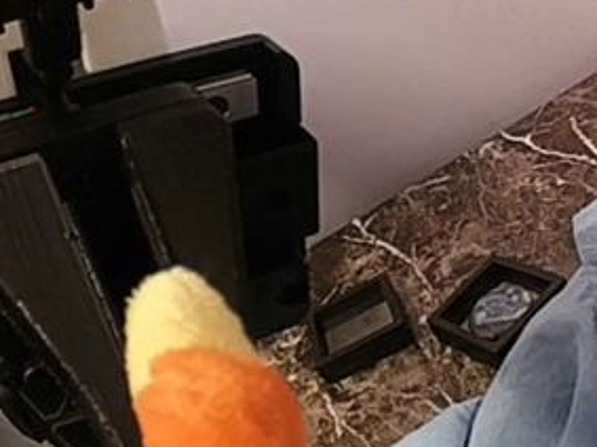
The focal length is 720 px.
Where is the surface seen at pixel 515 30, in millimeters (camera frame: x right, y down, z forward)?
(209, -185, 658)

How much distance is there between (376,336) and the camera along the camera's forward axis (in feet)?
1.595

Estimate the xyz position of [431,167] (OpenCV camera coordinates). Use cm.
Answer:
(12.8, -5.4, 68.8)

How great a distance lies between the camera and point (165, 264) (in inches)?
4.36

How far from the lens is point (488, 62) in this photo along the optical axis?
2.177 feet

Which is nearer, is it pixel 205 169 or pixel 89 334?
pixel 89 334

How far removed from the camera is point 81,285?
0.106 m

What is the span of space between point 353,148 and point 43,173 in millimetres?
565

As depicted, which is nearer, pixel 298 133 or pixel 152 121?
pixel 152 121

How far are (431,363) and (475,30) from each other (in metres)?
0.342

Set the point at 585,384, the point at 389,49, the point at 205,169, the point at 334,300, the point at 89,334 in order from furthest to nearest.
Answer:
the point at 389,49, the point at 334,300, the point at 585,384, the point at 205,169, the point at 89,334

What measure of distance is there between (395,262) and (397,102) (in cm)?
16.7

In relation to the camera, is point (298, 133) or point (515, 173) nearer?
point (298, 133)

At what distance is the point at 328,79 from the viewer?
2.118 ft

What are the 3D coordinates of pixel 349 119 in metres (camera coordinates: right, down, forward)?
(0.047, -0.096, 0.659)

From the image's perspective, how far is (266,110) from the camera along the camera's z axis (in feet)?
0.514

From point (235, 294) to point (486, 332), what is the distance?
1.169ft

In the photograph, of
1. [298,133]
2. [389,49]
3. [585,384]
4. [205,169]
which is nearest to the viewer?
[205,169]

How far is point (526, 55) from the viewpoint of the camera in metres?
0.668

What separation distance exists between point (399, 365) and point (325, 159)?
0.826ft

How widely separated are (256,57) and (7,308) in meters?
0.077

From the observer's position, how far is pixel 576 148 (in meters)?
0.571

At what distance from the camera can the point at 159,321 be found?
68mm
